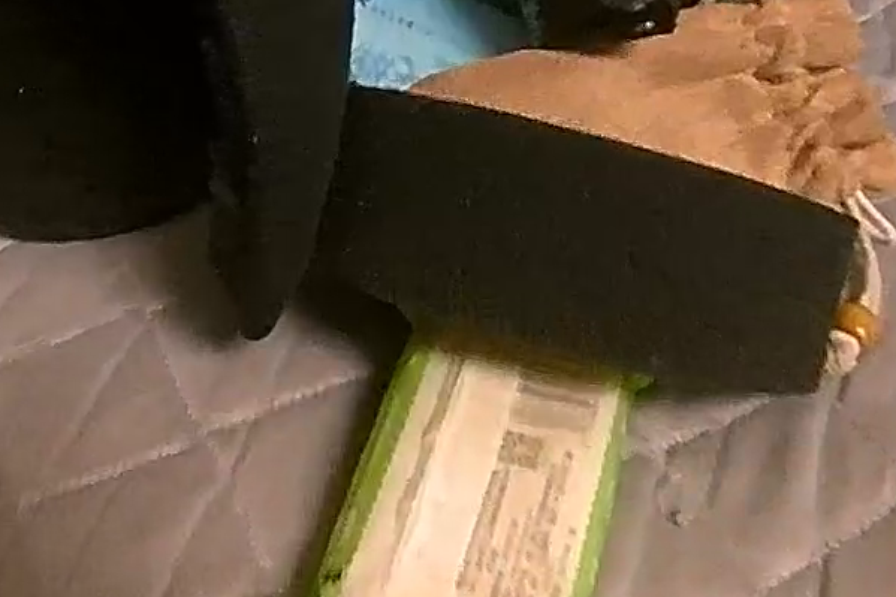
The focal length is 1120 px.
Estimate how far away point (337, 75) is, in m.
0.201
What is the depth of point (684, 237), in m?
0.211
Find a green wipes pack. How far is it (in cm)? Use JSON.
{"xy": [462, 552], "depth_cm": 20.3}
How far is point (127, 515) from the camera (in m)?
0.226
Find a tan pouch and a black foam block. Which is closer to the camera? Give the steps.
Tan pouch: at (792, 89), depth ≈ 25.9 cm
Black foam block: at (597, 253), depth ≈ 21.2 cm
Depths: 21.2 < 25.9
Closer: black foam block
